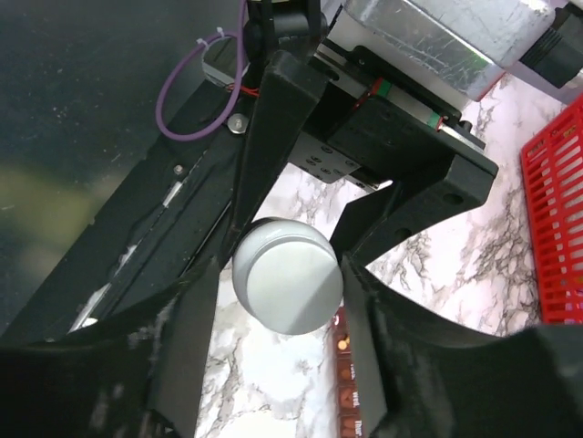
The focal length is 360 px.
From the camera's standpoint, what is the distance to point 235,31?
1.739ft

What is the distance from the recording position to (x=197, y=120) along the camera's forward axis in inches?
18.82

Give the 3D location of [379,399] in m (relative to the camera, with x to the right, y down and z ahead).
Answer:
(0.021, 0.045, 0.089)

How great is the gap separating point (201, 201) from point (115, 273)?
5.11 inches

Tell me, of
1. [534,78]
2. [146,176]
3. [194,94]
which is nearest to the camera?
[146,176]

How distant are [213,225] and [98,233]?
13.3cm

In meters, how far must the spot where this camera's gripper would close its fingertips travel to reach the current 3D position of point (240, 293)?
0.020

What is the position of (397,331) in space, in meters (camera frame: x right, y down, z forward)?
(0.022, 0.024, 0.077)

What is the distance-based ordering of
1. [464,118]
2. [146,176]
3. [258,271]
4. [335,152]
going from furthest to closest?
[464,118], [146,176], [335,152], [258,271]

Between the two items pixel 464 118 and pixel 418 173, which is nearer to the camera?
pixel 418 173

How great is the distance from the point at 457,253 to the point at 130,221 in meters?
0.421

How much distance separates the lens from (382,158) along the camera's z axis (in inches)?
6.42

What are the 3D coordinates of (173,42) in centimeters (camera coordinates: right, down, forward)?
(-17.3, -25.6, 50.9)

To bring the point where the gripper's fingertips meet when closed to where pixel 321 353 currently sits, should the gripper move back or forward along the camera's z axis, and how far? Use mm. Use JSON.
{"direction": "forward", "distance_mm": 266}

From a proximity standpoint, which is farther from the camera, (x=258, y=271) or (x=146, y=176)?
(x=146, y=176)

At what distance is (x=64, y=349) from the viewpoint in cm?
6.1

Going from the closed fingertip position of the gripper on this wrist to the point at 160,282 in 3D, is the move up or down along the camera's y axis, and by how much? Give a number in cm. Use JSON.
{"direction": "down", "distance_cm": 5.2}

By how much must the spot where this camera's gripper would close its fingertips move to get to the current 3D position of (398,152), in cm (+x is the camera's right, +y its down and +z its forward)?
(5.1, -4.9, 0.3)

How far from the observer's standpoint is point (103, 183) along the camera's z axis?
43.6 centimetres

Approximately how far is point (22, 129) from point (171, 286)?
467 millimetres

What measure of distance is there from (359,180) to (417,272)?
11.44 inches

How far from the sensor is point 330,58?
0.132 m

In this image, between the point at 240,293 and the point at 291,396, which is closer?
the point at 240,293

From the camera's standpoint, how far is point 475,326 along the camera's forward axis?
1.483 feet

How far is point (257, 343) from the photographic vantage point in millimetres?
409

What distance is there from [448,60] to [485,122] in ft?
1.807

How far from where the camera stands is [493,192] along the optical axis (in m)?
0.515
